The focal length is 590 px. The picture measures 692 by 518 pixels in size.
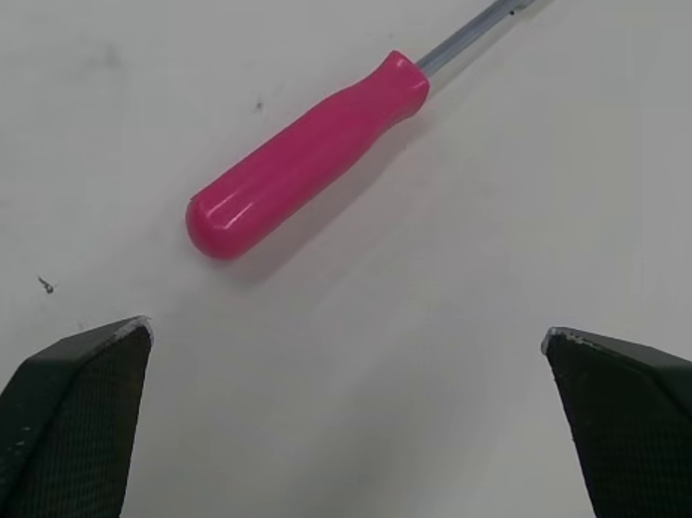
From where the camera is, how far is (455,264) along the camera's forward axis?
7.06 inches

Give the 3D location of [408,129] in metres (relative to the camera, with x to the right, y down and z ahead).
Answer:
(0.019, -0.041, 0.192)

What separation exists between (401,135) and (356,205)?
0.028 meters

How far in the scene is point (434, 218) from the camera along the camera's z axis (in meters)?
0.184

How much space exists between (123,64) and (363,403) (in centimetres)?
12.8

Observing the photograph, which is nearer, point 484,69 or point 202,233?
point 202,233

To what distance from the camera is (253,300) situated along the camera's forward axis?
168 mm

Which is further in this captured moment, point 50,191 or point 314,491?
point 50,191

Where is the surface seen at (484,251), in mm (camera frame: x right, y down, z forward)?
(42, -2, 182)

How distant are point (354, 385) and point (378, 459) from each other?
0.069 ft

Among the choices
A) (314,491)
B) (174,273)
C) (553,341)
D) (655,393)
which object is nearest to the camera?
(655,393)

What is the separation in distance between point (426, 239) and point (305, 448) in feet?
0.238

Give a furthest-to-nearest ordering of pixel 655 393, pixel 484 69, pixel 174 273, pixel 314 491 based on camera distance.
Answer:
1. pixel 484 69
2. pixel 174 273
3. pixel 314 491
4. pixel 655 393

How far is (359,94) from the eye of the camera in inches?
7.02

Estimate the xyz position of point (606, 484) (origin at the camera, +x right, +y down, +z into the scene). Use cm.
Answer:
(3.6, 3.2, 8.2)

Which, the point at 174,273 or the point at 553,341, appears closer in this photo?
the point at 553,341

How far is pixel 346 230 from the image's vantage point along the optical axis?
179mm

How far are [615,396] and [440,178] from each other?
11.6 centimetres

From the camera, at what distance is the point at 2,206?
16.6 cm

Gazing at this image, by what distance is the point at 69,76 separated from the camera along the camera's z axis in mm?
180

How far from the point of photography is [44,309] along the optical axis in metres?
0.158

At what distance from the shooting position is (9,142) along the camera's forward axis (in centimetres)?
17.2
